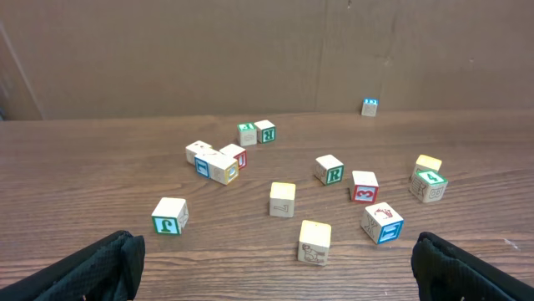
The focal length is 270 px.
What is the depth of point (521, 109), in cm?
64.7
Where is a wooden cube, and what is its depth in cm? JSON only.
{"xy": [171, 212], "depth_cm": 30.3}
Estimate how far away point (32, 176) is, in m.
0.414
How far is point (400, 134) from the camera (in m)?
0.534
